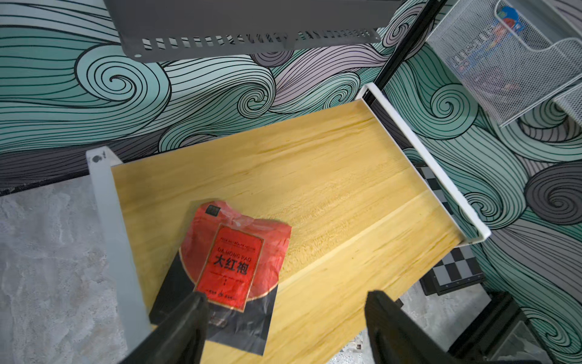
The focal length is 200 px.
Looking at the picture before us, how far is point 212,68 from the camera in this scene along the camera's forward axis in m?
0.44

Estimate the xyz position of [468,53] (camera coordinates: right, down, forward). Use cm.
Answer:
(42.5, -29.0, 47.8)

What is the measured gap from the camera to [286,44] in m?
0.29

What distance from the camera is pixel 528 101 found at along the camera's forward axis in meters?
0.42

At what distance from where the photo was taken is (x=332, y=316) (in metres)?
0.16

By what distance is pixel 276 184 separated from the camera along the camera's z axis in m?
0.20

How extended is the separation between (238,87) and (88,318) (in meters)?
0.54

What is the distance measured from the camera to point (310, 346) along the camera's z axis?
0.15 m

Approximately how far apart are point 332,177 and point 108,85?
1.468 feet

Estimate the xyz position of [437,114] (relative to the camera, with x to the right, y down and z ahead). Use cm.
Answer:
(47.3, -20.9, 64.0)

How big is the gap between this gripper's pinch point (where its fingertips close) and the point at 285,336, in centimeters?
7.3

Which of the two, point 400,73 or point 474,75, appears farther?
point 400,73

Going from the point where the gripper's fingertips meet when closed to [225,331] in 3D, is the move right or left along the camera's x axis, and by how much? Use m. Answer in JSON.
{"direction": "left", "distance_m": 0.041}

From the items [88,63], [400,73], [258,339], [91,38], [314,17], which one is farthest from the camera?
[400,73]

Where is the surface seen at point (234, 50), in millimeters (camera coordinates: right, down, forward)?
(-70, -167, 270)

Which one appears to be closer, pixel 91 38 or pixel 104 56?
pixel 91 38

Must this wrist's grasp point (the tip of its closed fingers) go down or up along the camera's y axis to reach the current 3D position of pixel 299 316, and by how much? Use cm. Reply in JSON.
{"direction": "down", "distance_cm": 4.2}

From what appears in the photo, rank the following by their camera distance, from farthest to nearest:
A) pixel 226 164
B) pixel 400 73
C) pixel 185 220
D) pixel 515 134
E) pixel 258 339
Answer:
1. pixel 400 73
2. pixel 515 134
3. pixel 226 164
4. pixel 185 220
5. pixel 258 339

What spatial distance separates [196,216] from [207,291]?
0.170 ft

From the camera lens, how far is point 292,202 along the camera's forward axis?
191mm

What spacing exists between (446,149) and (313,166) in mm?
650

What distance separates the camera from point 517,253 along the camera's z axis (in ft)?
1.87

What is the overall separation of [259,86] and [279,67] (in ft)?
0.21

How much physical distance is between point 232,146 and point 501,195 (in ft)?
2.44

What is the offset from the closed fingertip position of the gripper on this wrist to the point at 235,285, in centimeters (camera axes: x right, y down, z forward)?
(-3.8, 1.7, 5.2)

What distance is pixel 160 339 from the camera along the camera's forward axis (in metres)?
0.07

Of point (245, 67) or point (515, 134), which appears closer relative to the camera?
point (245, 67)
